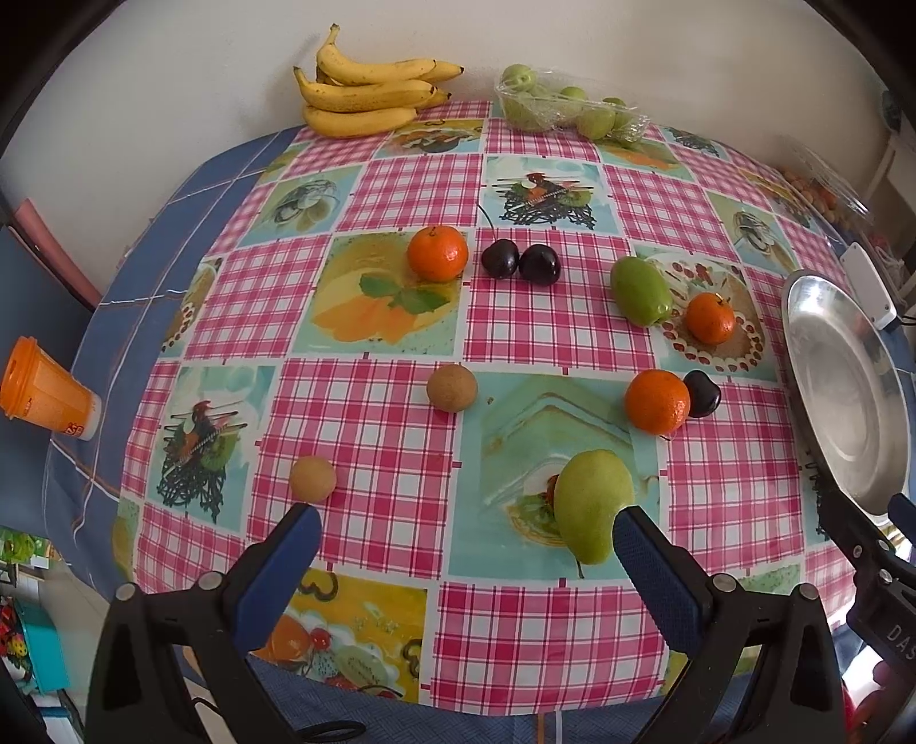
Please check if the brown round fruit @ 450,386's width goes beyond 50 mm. No
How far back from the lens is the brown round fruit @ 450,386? Approx. 181 mm
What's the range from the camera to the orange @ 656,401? Approx. 160 mm
